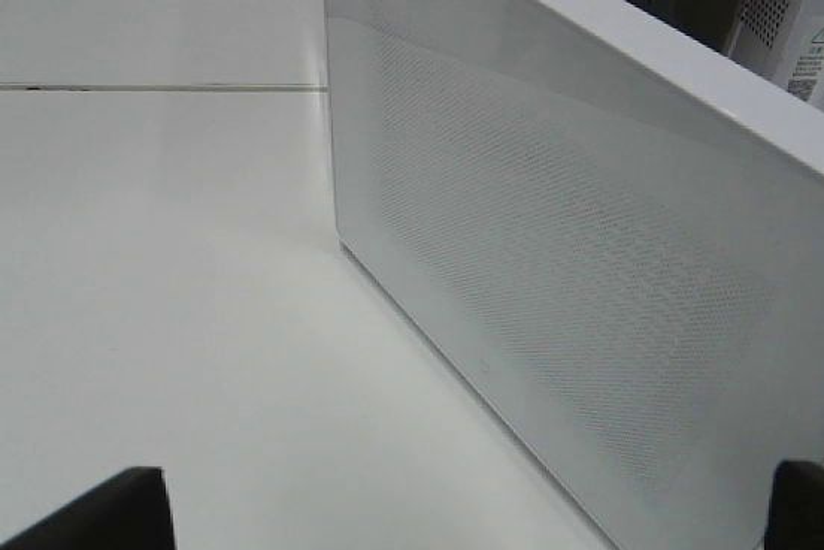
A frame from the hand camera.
**Question:** L/R offset to the white microwave at (678, 272) from the tips, in m? Return JSON. Positive means right.
**Answer:** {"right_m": 0.076}

